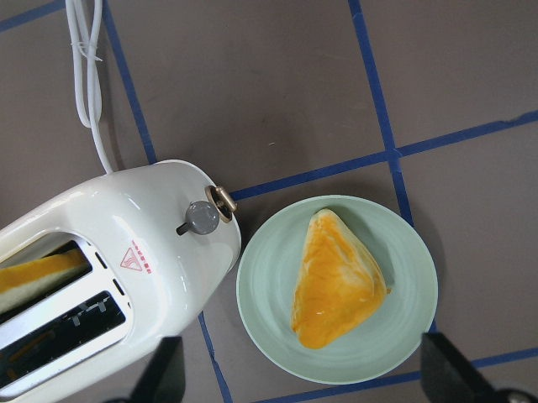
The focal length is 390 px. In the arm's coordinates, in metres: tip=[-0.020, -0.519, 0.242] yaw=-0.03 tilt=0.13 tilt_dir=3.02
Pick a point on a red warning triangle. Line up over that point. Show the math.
Red warning triangle: at (129, 262)
Going straight down, the gripper lands at: (312, 239)
Offset right in the image ≈ -0.116 m
Offset up in the image ≈ 0.010 m (measured in the arm's xy plane; from this camera angle, the point appears below the landing spot)
Image right, in the arm's axes = (cos(yaw), sin(yaw)) = (cos(-0.03), sin(-0.03)) = (1.000, -0.030)
Image up, in the arm's axes = (-sin(yaw), cos(yaw)) = (0.030, 1.000)
Move = offset right × image right + offset up × image up = -0.116 × (1.000, -0.030) + 0.010 × (0.030, 1.000) = (-0.116, 0.013) m
New position = tip + move = (-0.020, -0.519) + (-0.116, 0.013) = (-0.136, -0.506) m
Distance to move = √((-0.116)² + 0.013²) = 0.117 m
Lined up to begin with (within 0.02 m)? 0.117 ≥ 0.02, so no
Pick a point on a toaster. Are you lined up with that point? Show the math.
Toaster: at (154, 228)
Going straight down, the gripper lands at: (312, 239)
Offset right in the image ≈ -0.100 m
Offset up in the image ≈ 0.031 m
Image right, in the arm's axes = (cos(yaw), sin(yaw)) = (cos(-0.03), sin(-0.03)) = (1.000, -0.030)
Image up, in the arm's axes = (-sin(yaw), cos(yaw)) = (0.030, 1.000)
Move = offset right × image right + offset up × image up = -0.100 × (1.000, -0.030) + 0.031 × (0.030, 1.000) = (-0.099, 0.034) m
New position = tip + move = (-0.020, -0.519) + (-0.099, 0.034) = (-0.119, -0.485) m
Distance to move = √((-0.099)² + 0.034²) = 0.105 m
Lined up (within 0.02 m)? 0.105 ≥ 0.02, so no
